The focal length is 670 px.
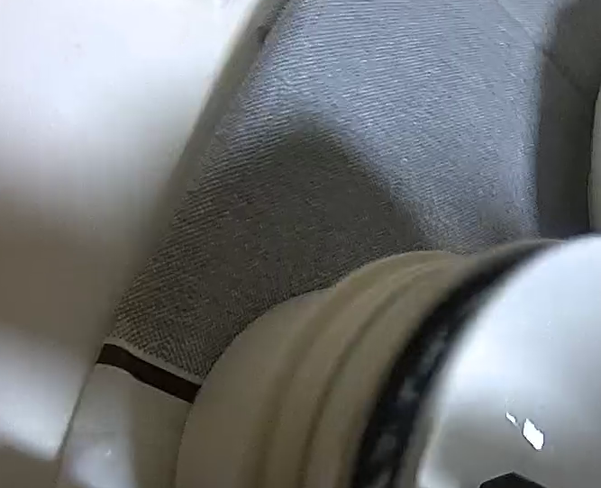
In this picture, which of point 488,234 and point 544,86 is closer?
point 488,234

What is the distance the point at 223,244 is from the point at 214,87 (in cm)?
4.6

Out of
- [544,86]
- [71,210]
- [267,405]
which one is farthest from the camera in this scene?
[544,86]

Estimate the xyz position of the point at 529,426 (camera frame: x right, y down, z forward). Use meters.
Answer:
(0.061, 0.047, 0.169)

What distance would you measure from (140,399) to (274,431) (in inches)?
1.72

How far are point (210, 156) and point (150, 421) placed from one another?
70 mm

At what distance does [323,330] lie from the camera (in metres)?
0.138

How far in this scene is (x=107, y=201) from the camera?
164 mm

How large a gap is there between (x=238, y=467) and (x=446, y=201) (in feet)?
0.445

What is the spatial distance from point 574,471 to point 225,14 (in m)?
0.162

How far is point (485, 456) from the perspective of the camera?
170mm

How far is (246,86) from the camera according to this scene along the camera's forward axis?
19.0 cm

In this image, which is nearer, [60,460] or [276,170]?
[60,460]

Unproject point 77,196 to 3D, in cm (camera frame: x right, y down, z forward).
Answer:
(-5.4, -1.3, 16.0)

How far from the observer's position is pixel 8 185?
15.0 centimetres

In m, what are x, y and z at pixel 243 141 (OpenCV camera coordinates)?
(-0.015, -0.028, 0.186)

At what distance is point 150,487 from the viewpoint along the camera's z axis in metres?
0.156

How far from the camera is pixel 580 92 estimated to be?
31.2cm

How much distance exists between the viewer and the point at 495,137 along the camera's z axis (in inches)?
10.25

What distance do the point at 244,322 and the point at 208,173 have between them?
40 millimetres

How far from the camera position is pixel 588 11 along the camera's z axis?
327 mm

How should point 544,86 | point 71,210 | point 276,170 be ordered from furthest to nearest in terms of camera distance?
point 544,86, point 276,170, point 71,210

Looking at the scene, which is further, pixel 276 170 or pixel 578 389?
pixel 276 170
